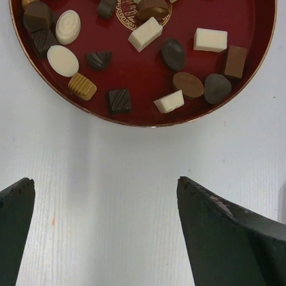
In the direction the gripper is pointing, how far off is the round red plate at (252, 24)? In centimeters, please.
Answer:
Approximately 23.8 cm.
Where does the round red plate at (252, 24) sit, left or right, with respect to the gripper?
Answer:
I'd say right.
